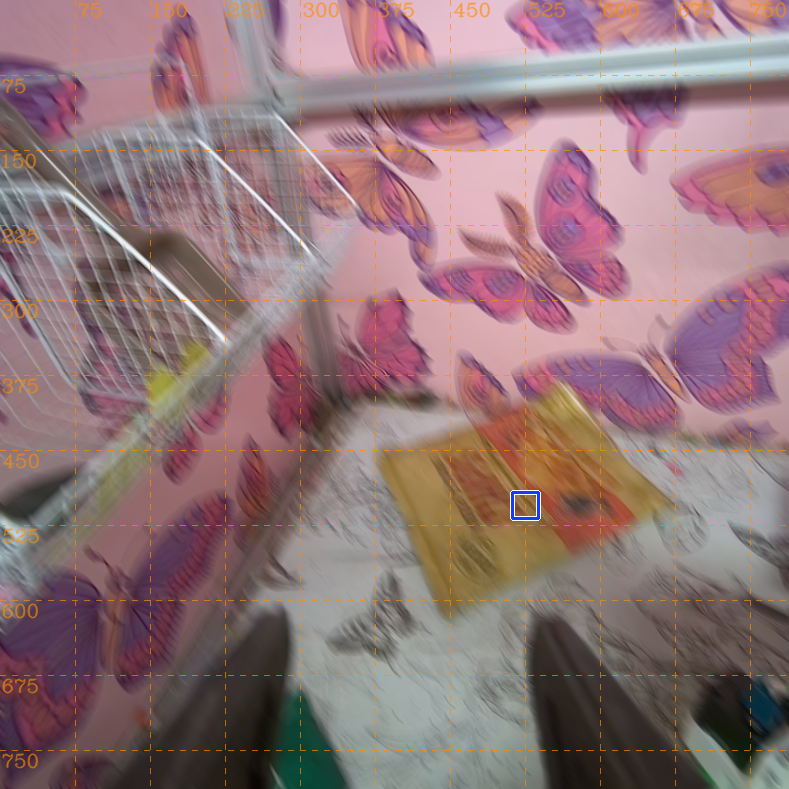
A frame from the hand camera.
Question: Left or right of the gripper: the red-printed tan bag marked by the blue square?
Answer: right

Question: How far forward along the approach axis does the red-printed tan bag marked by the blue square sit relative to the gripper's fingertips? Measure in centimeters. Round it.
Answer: 33

